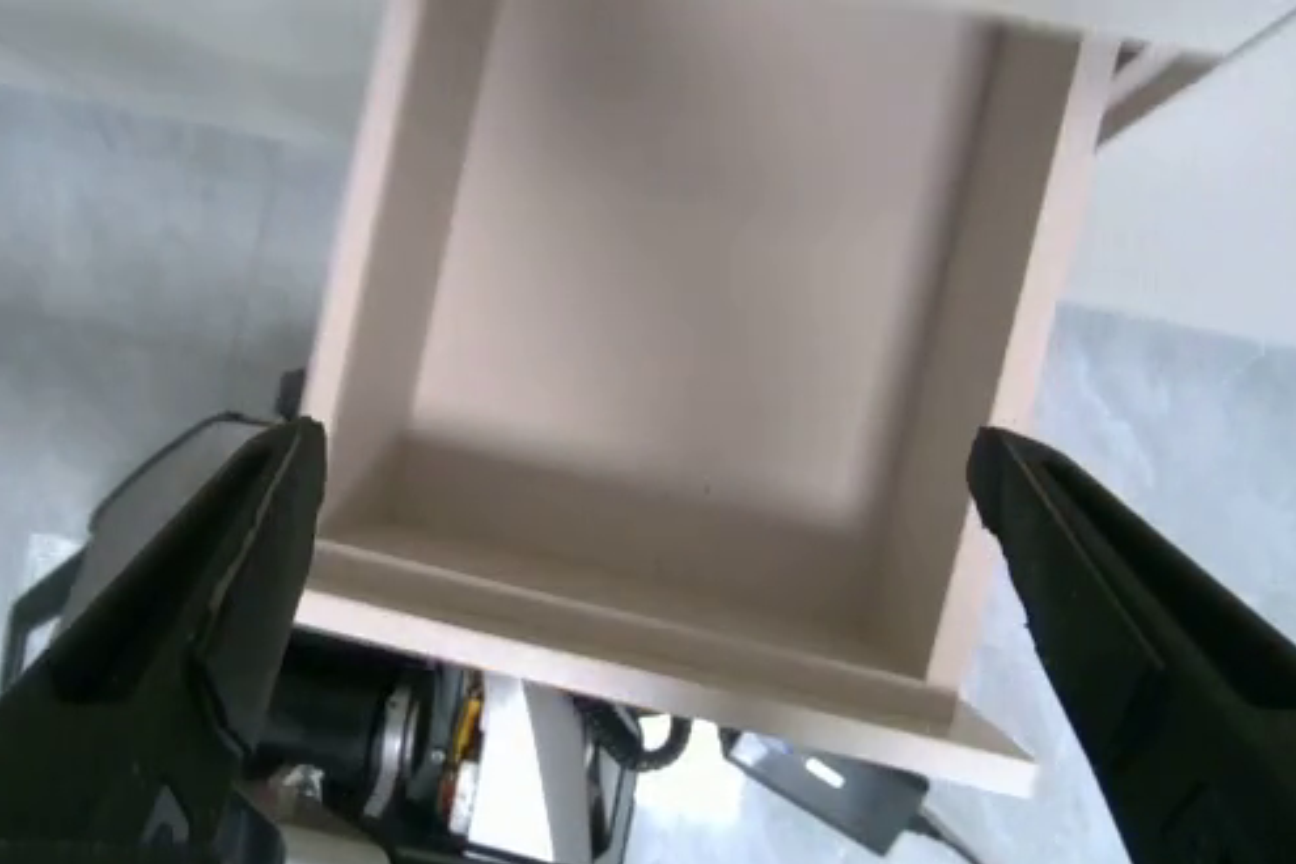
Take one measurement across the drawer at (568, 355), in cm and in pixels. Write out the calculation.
True size ≈ 36.6 cm
Opposite edges: (321, 327), (1028, 407)
Apparent size = √((1028 - 321)² + (407 - 327)²) = 712 px
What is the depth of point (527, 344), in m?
0.587
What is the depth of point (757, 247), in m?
0.578
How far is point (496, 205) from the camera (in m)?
0.574
